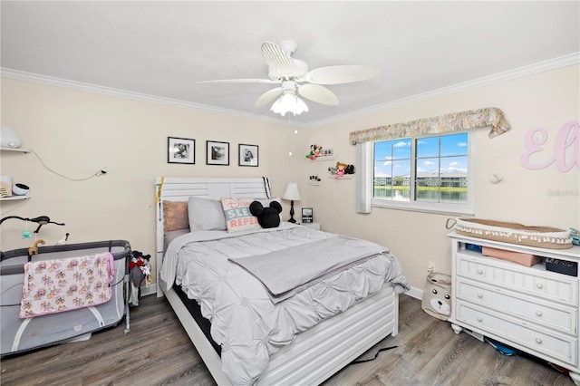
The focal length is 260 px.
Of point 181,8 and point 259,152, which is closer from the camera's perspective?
point 181,8

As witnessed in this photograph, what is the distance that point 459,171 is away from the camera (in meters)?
2.81

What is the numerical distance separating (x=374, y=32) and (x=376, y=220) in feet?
7.73

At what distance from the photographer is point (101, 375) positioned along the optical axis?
1.84 m

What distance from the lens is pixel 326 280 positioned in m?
1.76

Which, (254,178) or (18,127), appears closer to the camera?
(18,127)

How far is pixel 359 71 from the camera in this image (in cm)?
163

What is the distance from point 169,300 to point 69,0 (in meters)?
2.54

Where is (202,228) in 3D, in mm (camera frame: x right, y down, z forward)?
(-980, 401, 2889)

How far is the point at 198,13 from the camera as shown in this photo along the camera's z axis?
1.56 meters

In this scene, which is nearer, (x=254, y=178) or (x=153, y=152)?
(x=153, y=152)

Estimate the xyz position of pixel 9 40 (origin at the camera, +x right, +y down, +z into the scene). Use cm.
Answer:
(-203, -111, 187)

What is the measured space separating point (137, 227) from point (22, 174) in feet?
3.71

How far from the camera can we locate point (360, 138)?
349 centimetres

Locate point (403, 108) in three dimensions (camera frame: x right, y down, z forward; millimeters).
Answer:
(1382, -1029, 3131)

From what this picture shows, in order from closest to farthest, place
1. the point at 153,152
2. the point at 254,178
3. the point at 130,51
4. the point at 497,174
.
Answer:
the point at 130,51
the point at 497,174
the point at 153,152
the point at 254,178

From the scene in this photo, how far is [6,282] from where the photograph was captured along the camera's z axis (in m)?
1.92

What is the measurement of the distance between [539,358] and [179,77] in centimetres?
390

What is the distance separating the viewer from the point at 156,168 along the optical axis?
126 inches

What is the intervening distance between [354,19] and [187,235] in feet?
7.71

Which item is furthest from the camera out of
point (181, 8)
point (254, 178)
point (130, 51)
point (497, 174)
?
point (254, 178)

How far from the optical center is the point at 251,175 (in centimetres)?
400

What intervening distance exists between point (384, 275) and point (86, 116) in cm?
338
